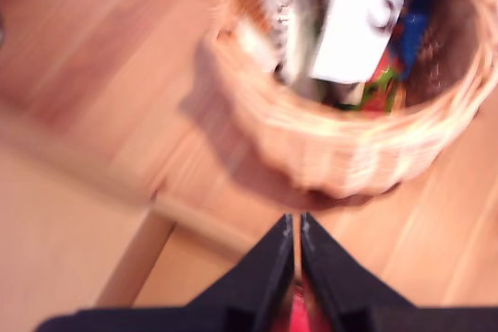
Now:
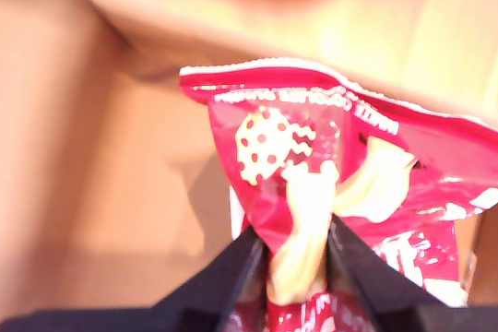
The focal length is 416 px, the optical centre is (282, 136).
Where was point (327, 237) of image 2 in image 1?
moved
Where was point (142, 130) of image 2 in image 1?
[163, 263]
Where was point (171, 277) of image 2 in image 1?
out of view
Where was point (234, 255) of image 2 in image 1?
on the gripper
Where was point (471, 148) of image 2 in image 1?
out of view
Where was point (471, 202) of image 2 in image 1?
out of view
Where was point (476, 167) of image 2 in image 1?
out of view
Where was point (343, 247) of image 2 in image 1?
on the gripper
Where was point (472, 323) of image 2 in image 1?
on the gripper
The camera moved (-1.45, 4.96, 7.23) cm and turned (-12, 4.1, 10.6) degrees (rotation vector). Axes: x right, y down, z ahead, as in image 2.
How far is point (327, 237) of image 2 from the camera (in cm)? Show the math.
In image 1: it moved, so can't triangulate
Depth by eye ~ 11.2 cm
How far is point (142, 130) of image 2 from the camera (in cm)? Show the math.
In image 1: (163, 263)
Lens distortion: small
Without the rotation = (163, 263) rotated by (12, -4.1, -10.6) degrees = (154, 196)
Parallax in y = 196 - 130 = 66 px
Pixels from centre = 196 - 136 = 60 px
Depth = (focal length * move down - pixels from centre * move ahead) / parallax = (416 * 4.96 - 60 * 7.23) / 66 = (2063.36 - 433.8) / 66 = 1629.56 / 66 = 24.7 cm
